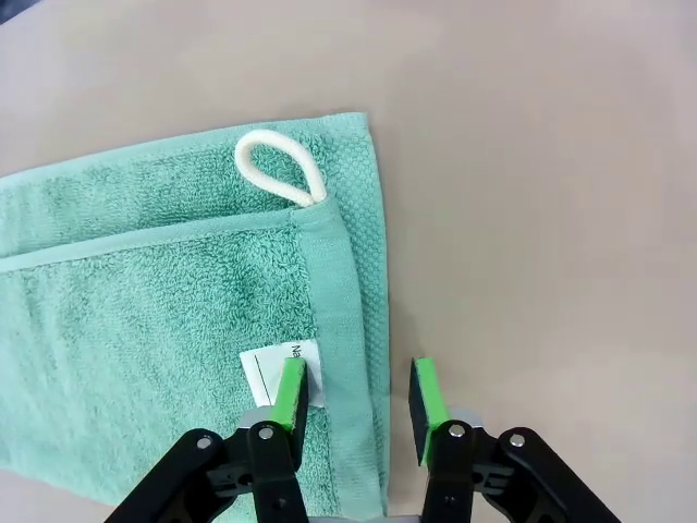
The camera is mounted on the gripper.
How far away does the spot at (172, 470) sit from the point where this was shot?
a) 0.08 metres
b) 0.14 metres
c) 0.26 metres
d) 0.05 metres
a) 0.08 metres
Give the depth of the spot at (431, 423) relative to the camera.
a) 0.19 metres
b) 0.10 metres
b) 0.10 metres
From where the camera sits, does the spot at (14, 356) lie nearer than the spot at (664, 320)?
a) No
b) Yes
a) No
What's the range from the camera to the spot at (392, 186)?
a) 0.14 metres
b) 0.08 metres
a) 0.14 metres
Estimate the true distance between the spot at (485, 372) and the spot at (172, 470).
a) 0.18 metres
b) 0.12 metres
b) 0.12 metres
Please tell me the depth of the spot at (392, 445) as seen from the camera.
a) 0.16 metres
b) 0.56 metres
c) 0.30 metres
a) 0.16 metres
